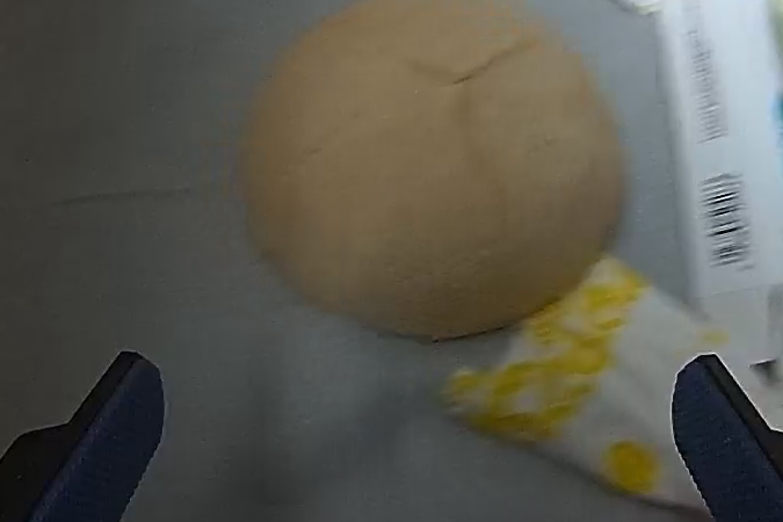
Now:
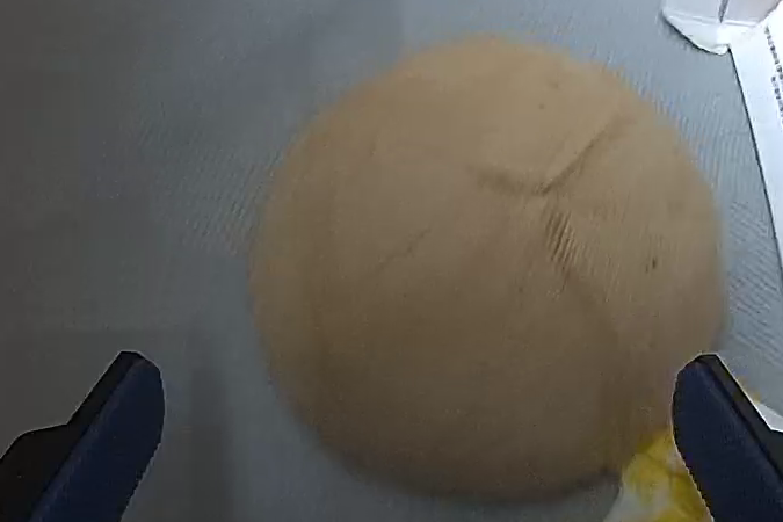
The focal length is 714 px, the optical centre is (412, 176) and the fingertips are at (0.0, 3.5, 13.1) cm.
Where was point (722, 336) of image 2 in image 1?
[620, 229]
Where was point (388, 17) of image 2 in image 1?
out of view
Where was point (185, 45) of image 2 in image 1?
out of view
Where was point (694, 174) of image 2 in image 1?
[598, 95]
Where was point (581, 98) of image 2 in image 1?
[500, 20]
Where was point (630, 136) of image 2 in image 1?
[538, 53]
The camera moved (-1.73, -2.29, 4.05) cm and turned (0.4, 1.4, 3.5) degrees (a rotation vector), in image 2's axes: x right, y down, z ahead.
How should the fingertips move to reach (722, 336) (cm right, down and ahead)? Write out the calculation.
Match in image 1: (620, 229)
Lens distortion: too large to triangulate
Depth by eye ≈ 15.1 cm
Right of the camera ≈ 7.2 cm
Down from the camera ≈ 3.7 cm
From the fingertips = (right, down, depth) - fingertips = (7.2, 3.7, 15.1) - (0.0, 3.5, 13.1) = (7.2, 0.2, 2.0) cm
Between the fingers? no
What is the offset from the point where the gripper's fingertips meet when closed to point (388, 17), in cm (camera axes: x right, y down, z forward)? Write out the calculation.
Match in image 1: out of view, so can't triangulate
Depth by eye ≈ 17.7 cm
Right of the camera = (x - centre x) · depth / focal length = (388 - 412) · 17.7 / 714 = -0.6 cm
Down from the camera = (y - centre y) · depth / focal length = (17 - 176) · 17.7 / 714 = -3.9 cm
From the fingertips = (right, down, depth) - fingertips = (-0.6, -3.9, 17.7) - (0.0, 3.5, 13.1) = (-0.6, -7.4, 4.6) cm
Between the fingers? no
